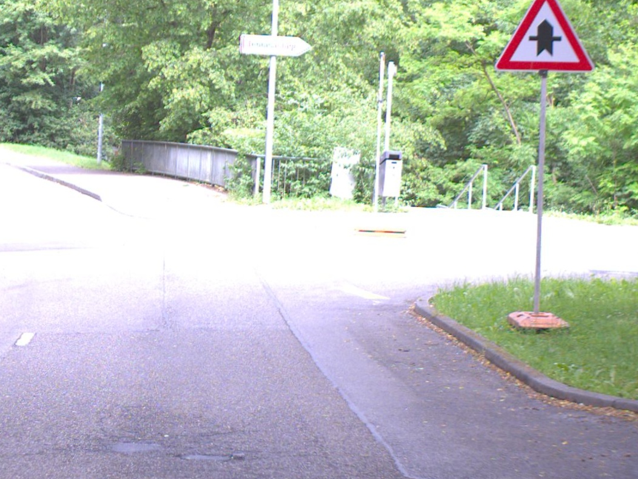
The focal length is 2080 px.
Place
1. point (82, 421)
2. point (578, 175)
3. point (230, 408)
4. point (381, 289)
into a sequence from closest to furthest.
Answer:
1. point (82, 421)
2. point (230, 408)
3. point (381, 289)
4. point (578, 175)

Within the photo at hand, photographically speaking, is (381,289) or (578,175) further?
(578,175)

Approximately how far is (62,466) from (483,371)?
5.71 m

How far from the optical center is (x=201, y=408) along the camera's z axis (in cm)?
1235

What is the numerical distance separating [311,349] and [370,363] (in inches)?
44.3

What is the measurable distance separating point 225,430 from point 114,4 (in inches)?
1921

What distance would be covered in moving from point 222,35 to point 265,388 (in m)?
49.5

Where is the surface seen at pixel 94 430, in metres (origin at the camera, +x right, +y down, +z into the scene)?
(-1.21, 1.01, 11.12)

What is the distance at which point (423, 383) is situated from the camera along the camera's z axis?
553 inches

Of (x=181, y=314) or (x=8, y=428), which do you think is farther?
(x=181, y=314)

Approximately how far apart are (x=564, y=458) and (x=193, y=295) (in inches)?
443

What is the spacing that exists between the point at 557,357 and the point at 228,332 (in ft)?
11.8

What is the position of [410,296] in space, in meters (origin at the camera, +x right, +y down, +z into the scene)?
(0.98, 0.61, 22.43)

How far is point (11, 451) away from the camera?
10205mm

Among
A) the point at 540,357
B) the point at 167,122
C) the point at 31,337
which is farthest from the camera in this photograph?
the point at 167,122

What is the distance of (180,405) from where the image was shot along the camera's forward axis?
12.4m

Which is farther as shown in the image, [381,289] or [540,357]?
[381,289]

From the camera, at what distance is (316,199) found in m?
41.0

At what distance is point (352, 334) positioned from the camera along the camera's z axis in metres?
17.7

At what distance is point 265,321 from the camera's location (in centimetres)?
1874

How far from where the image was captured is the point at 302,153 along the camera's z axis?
43.4 metres

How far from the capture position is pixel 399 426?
38.2 ft

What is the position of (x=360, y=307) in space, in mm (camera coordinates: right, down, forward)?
(415, 670, 20759)
